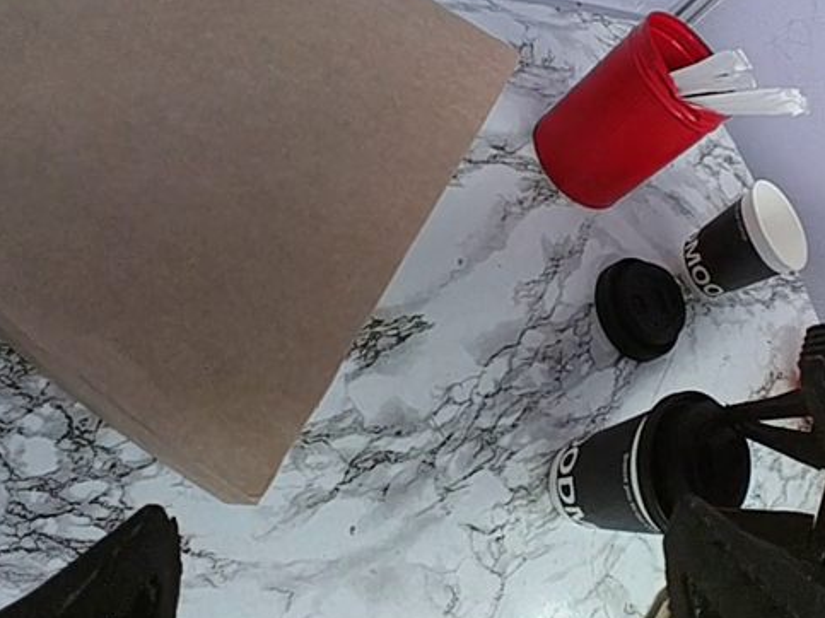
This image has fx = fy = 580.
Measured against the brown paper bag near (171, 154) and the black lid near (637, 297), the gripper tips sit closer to the brown paper bag.
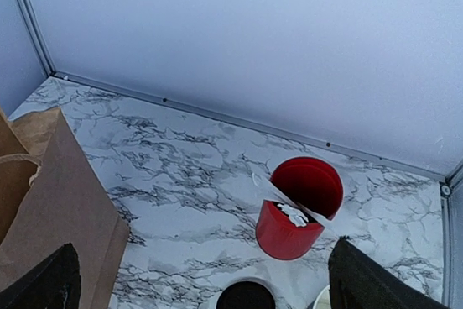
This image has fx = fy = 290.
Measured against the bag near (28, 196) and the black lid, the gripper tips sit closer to the bag.
